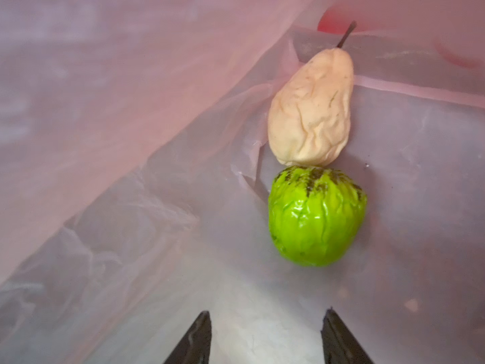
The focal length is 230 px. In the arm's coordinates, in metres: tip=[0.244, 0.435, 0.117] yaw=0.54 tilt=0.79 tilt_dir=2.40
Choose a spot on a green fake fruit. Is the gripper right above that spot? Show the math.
Green fake fruit: pixel (317, 217)
Going straight down, the gripper lands at: (296, 295)
Error right in the picture ≈ 0.023 m
Error up in the picture ≈ 0.050 m
Picture right, in the arm's axes = (cos(yaw), sin(yaw)) = (cos(0.54), sin(0.54)) = (0.858, 0.514)
Picture up, in the arm's axes = (-sin(yaw), cos(yaw)) = (-0.514, 0.858)
Move = error right × picture right + error up × picture up = 0.023 × (0.858, 0.514) + 0.050 × (-0.514, 0.858) = (-0.006, 0.055) m
Goal = tip + move = (0.244, 0.435) + (-0.006, 0.055) = (0.238, 0.490) m
Length of the move = √((-0.006)² + 0.055²) = 0.055 m
Lined up (within 0.02 m)? 0.055 ≥ 0.02, so no
